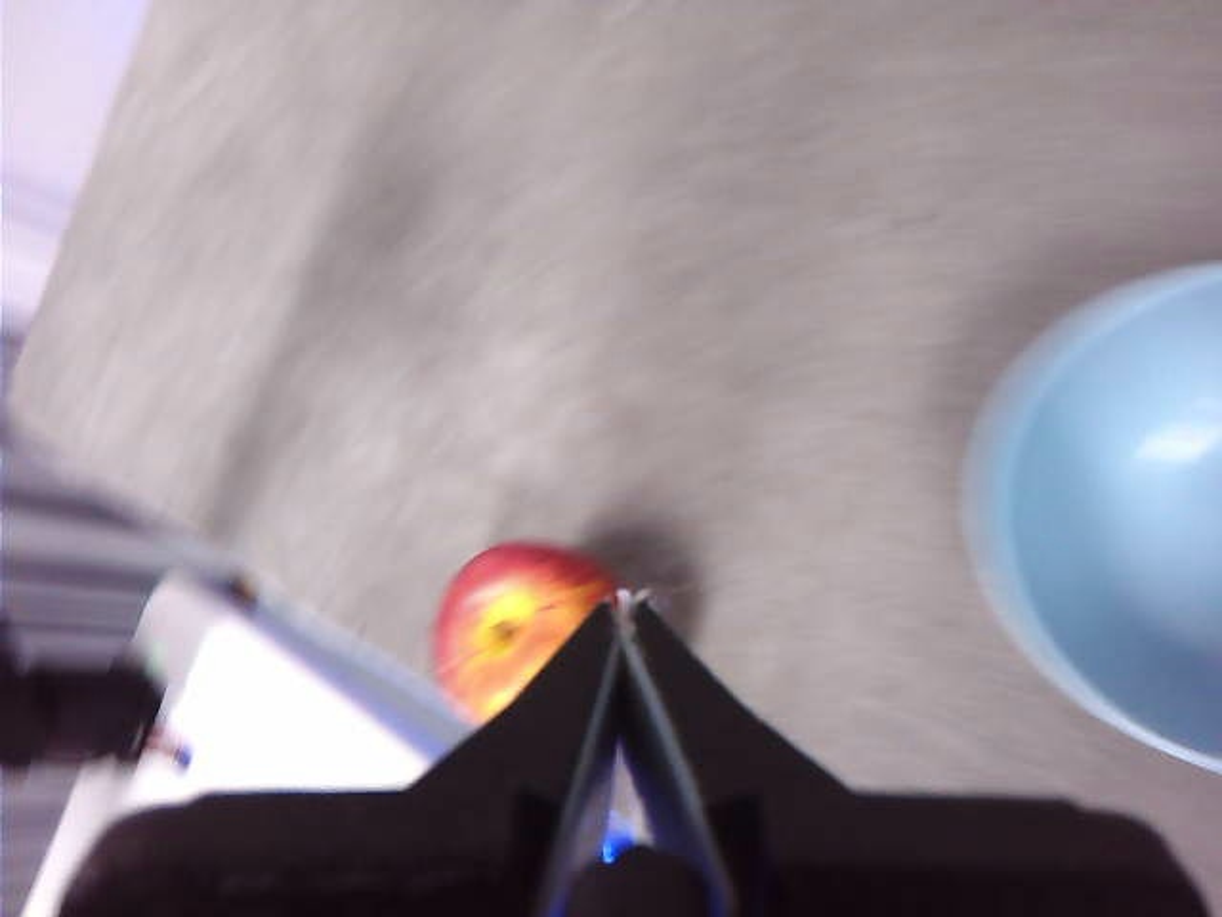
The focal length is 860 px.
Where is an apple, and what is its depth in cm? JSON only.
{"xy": [520, 597], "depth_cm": 30.1}
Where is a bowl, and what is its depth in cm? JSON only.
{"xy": [1093, 482], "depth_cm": 26.6}
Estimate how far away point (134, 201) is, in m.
0.722
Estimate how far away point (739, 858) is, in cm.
6.4
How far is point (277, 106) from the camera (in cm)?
61.9
